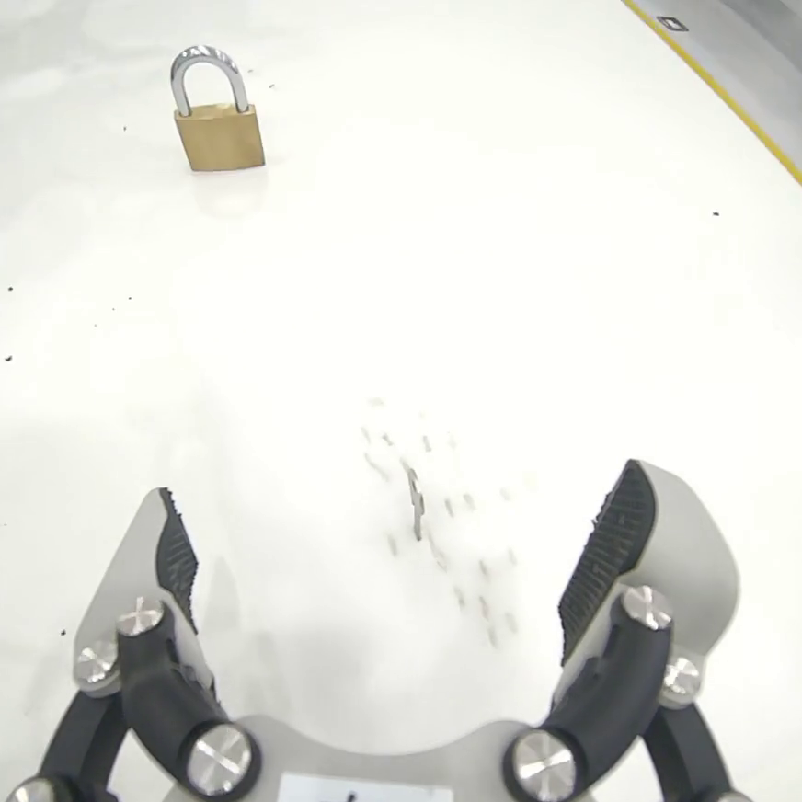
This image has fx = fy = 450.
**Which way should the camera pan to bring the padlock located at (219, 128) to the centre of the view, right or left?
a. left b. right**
a. left

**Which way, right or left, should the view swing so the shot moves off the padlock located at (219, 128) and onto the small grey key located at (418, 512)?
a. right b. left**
a. right

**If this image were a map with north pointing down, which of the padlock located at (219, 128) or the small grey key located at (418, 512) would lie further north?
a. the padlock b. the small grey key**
b. the small grey key

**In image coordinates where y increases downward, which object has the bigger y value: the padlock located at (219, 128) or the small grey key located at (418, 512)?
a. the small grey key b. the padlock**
a. the small grey key

